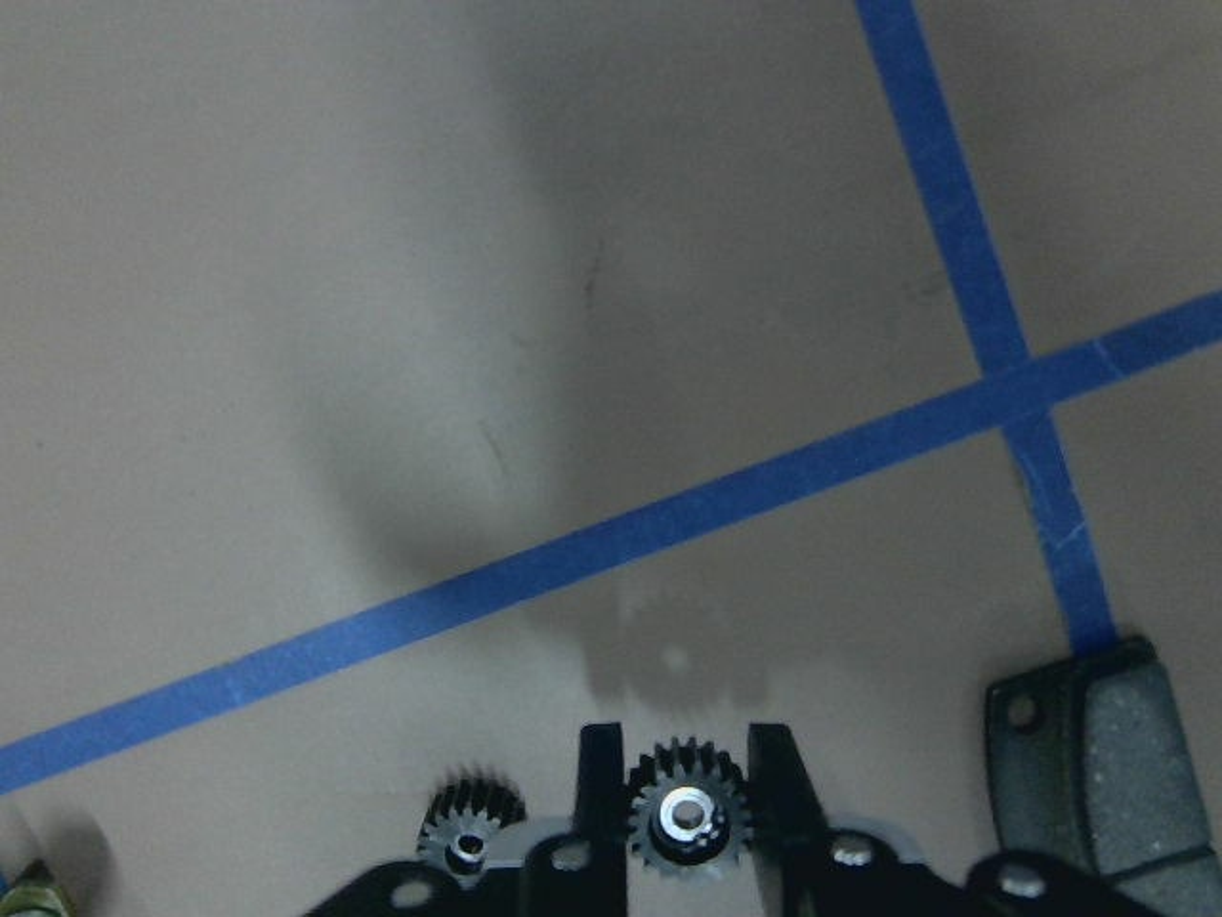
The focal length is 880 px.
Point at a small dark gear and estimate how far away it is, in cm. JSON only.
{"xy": [690, 820], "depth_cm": 14.0}
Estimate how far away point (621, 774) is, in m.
0.138
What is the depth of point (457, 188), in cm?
16.1
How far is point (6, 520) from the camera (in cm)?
17.3
